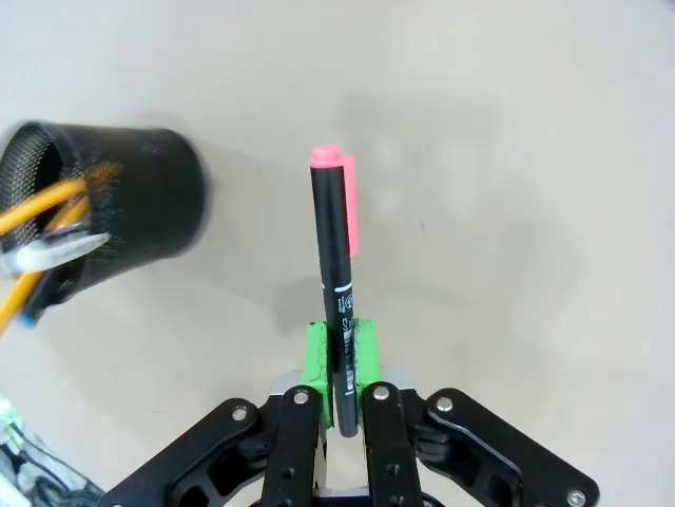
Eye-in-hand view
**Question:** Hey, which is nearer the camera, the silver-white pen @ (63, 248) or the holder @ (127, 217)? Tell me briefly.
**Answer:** the silver-white pen

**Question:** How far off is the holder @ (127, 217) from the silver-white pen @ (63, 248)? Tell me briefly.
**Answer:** About 1.7 in.

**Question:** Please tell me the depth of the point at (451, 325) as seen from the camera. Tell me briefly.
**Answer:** Depth: 7.9 in.

